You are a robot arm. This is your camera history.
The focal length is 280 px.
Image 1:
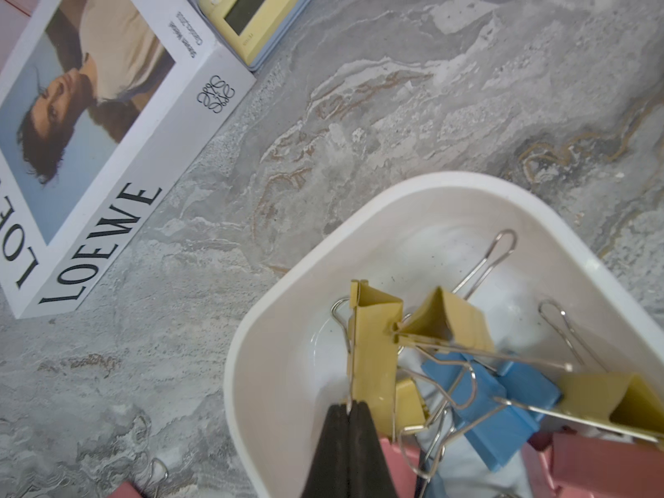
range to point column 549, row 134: 144 mm.
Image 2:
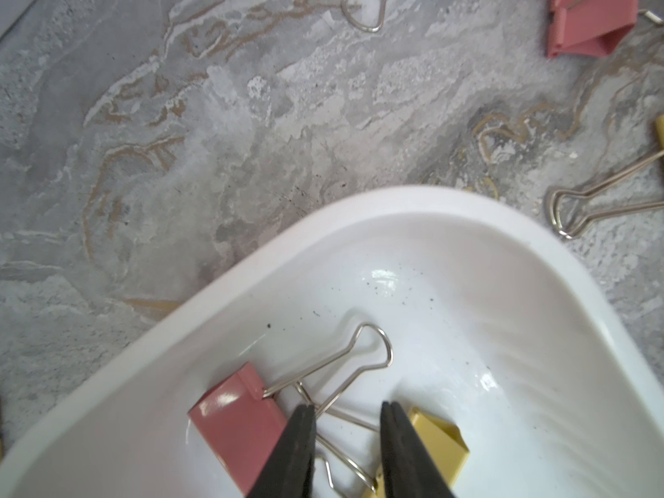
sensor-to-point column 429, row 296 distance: 119 mm.
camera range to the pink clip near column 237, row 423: 119 mm.
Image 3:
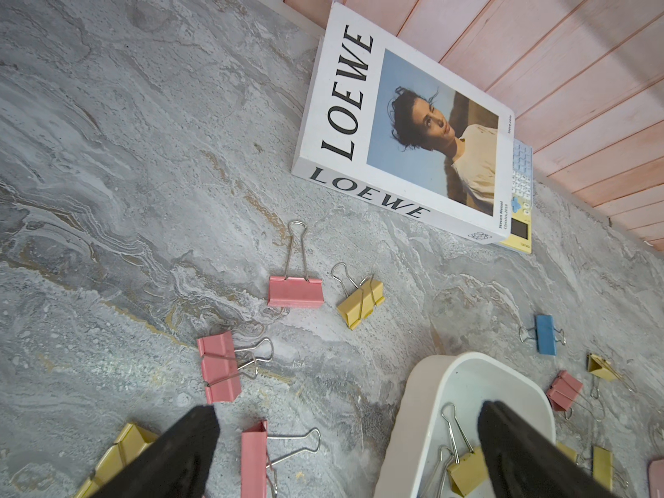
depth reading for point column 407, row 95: 306 mm.
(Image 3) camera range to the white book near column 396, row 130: 294 mm.
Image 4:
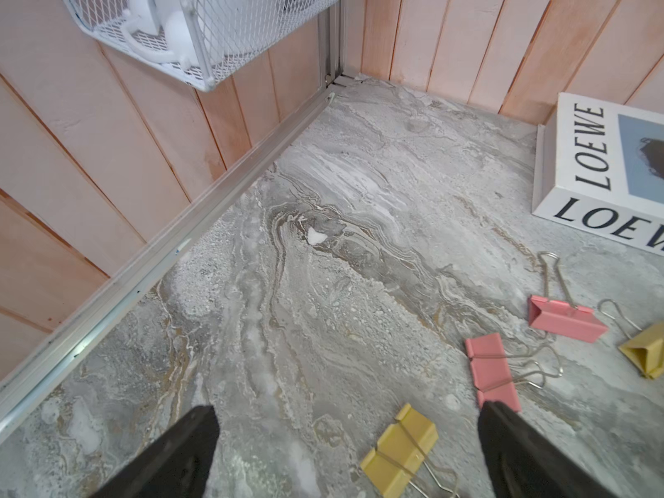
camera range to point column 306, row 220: 295 mm.
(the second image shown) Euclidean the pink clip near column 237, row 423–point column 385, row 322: 74 mm.
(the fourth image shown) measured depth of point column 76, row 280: 278 mm.
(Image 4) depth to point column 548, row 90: 371 mm.
